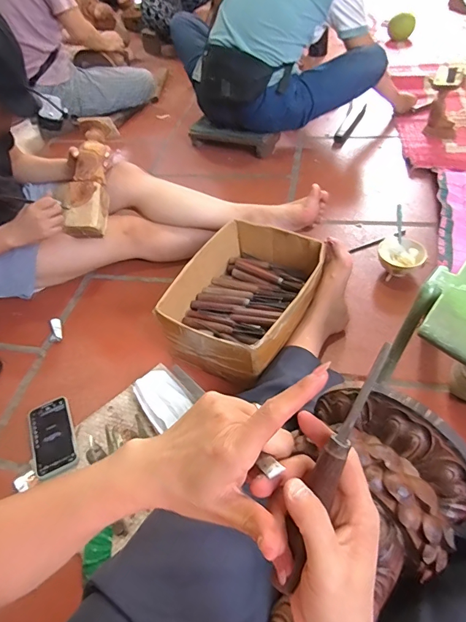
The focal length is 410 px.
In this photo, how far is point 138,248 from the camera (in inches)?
40.60

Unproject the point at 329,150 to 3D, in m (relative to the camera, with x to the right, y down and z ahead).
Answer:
(0.322, -0.535, 1.358)

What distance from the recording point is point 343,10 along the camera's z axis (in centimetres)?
116.5

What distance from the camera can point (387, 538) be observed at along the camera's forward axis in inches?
17.20

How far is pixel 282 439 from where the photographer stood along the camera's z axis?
0.289 m

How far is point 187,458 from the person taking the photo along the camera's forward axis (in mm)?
275

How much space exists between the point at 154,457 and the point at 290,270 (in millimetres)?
678

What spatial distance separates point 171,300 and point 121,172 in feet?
1.324

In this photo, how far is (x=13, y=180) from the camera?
3.392ft

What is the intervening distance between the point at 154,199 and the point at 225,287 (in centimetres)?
29.9

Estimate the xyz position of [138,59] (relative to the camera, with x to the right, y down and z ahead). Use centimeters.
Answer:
(-48.6, -129.2, 208.9)

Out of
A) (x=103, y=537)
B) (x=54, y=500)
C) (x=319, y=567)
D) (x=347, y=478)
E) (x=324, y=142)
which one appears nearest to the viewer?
(x=319, y=567)

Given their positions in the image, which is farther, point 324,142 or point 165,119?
point 165,119

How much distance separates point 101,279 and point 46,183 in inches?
12.12

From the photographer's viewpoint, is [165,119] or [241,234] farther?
[165,119]

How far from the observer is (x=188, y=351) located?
79.9 centimetres

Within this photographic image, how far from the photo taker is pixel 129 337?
3.011 ft

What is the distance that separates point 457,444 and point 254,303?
489 millimetres

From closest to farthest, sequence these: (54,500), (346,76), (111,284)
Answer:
1. (54,500)
2. (111,284)
3. (346,76)

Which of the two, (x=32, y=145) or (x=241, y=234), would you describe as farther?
(x=32, y=145)

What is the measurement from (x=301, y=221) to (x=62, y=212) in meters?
0.549

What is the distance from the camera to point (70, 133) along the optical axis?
1.666 m

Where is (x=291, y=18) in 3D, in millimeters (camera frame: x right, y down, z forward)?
(164, -820, 1140)
